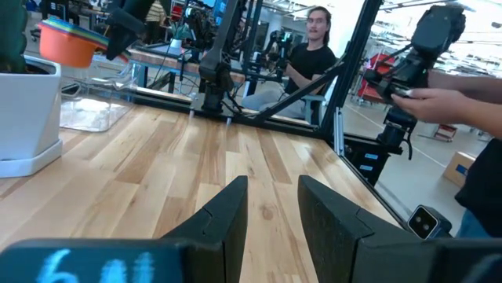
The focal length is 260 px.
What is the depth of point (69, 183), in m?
0.35
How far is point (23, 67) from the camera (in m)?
0.32
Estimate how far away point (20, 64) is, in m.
0.32
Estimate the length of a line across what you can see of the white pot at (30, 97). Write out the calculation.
True size ≈ 17.3 cm
Edge pixels: (31, 56), (31, 174)
Size in the image = 174 - 56 = 118 px
